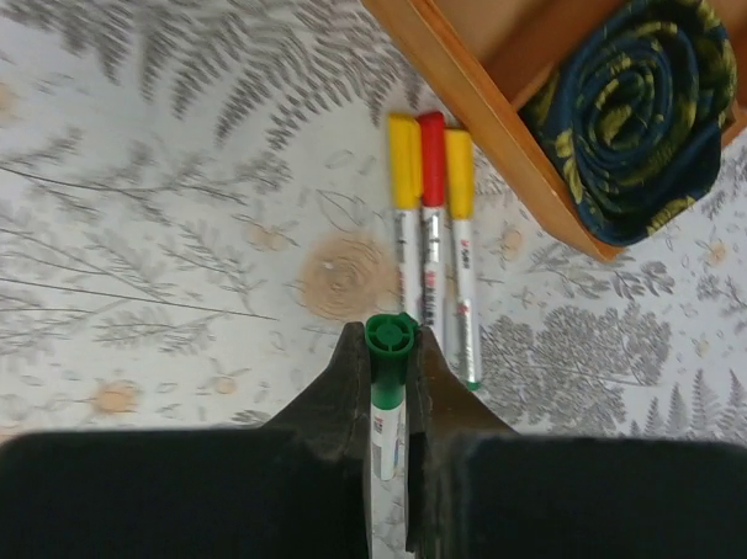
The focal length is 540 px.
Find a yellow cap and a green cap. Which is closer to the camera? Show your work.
Yellow cap: pixel (460, 143), depth ≈ 23.8 cm
Green cap: pixel (391, 330), depth ≈ 13.3 cm
Depths: 13.3 < 23.8
Answer: green cap
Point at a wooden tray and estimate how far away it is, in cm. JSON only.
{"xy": [486, 24], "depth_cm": 23.1}
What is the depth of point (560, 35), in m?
0.208
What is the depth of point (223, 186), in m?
0.225
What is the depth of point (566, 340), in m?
0.314
